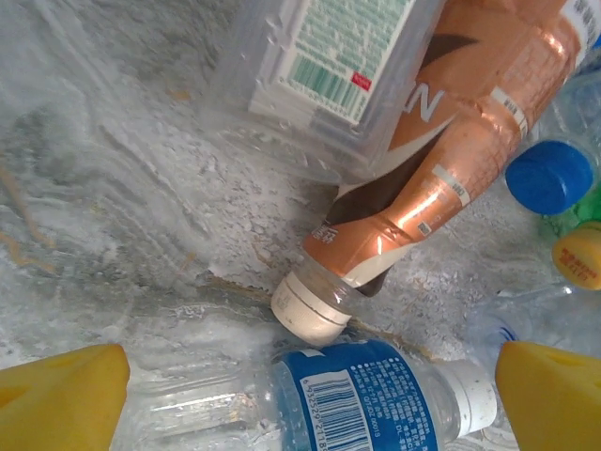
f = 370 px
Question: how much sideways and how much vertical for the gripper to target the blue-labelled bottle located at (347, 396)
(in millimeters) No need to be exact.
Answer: right: 13 and down: 38

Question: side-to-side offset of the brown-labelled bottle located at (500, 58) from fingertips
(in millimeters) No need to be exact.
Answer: right: 62

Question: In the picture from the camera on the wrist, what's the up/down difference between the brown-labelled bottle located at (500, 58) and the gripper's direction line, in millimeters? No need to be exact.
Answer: up: 70

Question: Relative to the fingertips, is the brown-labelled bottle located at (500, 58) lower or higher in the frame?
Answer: higher

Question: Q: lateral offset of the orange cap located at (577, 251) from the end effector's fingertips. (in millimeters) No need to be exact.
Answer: right: 132

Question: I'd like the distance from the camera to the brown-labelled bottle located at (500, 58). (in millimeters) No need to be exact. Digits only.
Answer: 120

